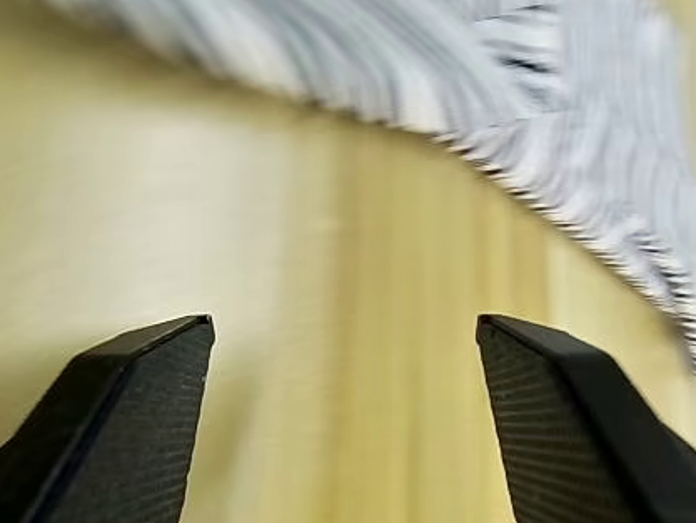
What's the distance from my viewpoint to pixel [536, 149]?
23.2 centimeters
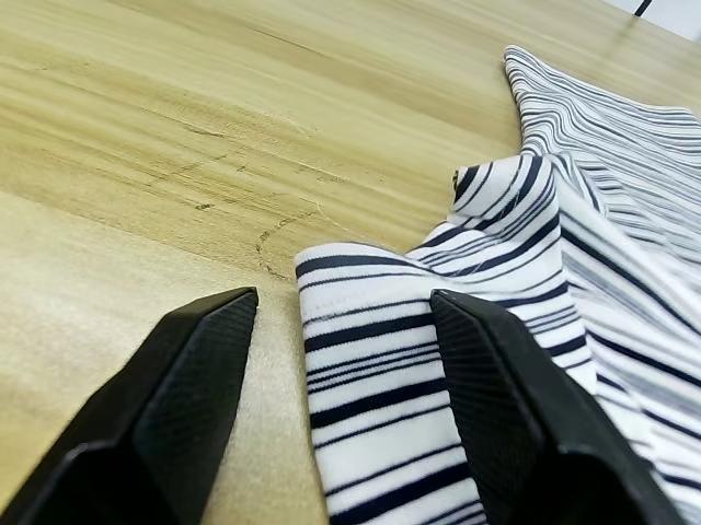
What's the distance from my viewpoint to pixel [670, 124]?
26.1 centimeters
